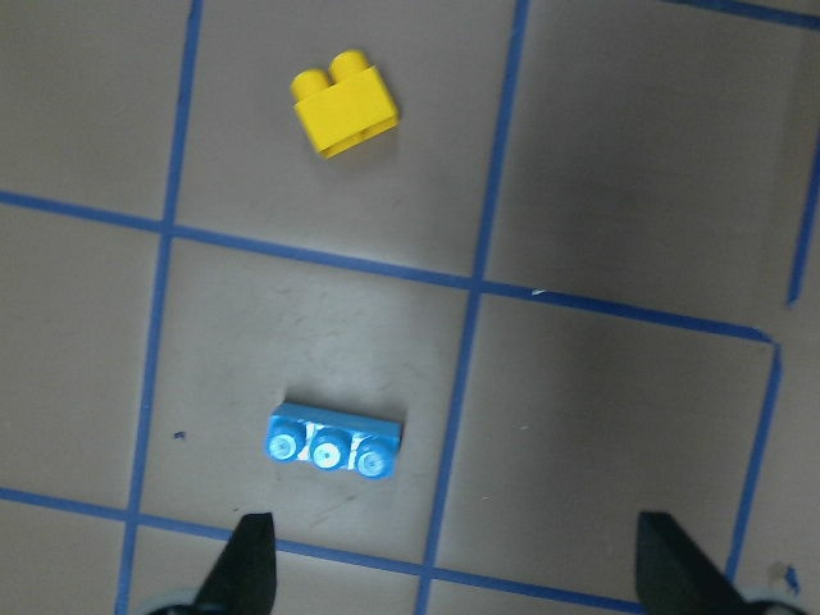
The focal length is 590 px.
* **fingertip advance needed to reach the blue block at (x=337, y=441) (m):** 0.260
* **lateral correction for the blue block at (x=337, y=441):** left
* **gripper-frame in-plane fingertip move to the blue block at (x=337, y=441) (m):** 0.067 to the left and 0.065 down
